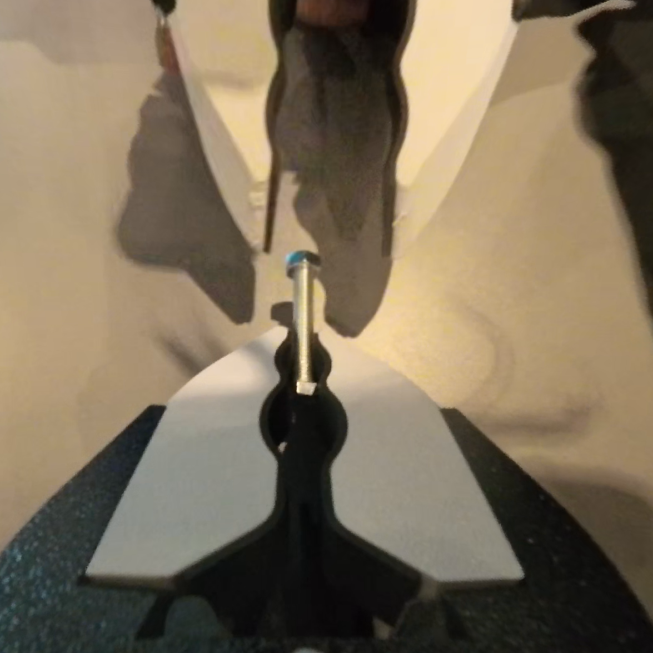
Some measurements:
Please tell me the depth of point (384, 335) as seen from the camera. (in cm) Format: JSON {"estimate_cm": 15}
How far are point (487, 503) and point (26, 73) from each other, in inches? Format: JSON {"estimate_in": 8}
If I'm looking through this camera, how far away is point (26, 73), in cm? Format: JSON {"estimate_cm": 17}
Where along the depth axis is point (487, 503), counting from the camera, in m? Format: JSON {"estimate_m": 0.07}
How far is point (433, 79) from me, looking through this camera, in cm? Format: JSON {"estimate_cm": 11}
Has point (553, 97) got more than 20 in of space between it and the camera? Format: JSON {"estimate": false}
